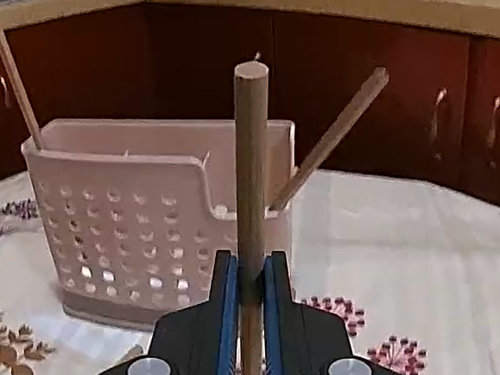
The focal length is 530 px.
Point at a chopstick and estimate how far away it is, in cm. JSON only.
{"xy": [305, 169], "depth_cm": 30.6}
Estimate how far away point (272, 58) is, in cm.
90.2
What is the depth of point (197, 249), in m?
0.347
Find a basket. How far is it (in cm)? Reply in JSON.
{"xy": [137, 200], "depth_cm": 33.8}
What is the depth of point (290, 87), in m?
0.891
